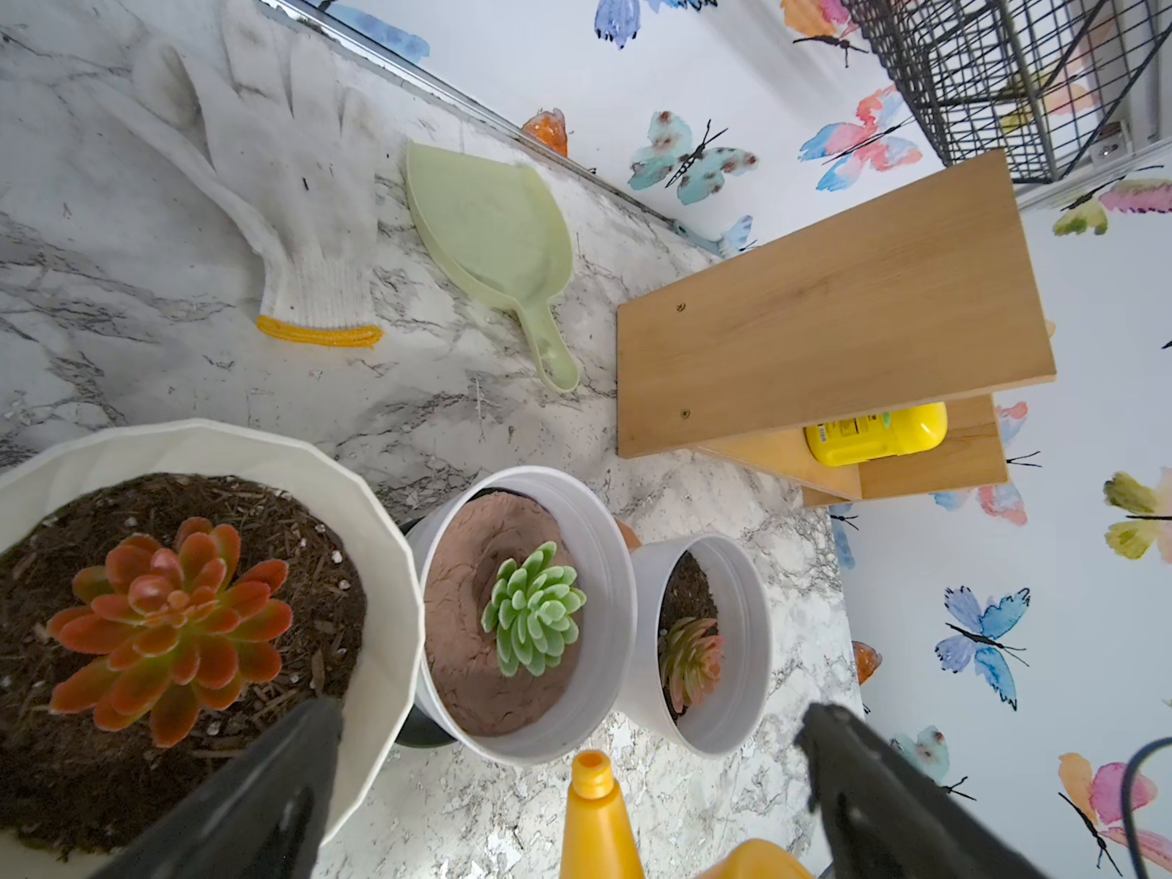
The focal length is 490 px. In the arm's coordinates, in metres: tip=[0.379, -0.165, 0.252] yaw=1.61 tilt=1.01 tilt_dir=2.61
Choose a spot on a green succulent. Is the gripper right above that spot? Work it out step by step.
Green succulent: pixel (533, 610)
Where the gripper would land: (328, 673)
Gap right in the image ≈ 0.082 m
Gap up in the image ≈ 0.025 m
Image right, in the arm's axes = (cos(yaw), sin(yaw)) = (cos(1.61), sin(1.61)) = (-0.039, 0.999)
Image up, in the arm's axes = (-sin(yaw), cos(yaw)) = (-0.999, -0.039)
Move = gap right × image right + gap up × image up = 0.082 × (-0.039, 0.999) + 0.025 × (-0.999, -0.039) = (-0.028, 0.081) m
New position = tip + move = (0.379, -0.165) + (-0.028, 0.081) = (0.351, -0.084) m
Distance to move = √((-0.028)² + 0.081²) = 0.086 m
Lined up (within 0.02 m)? 0.086 ≥ 0.02, so no
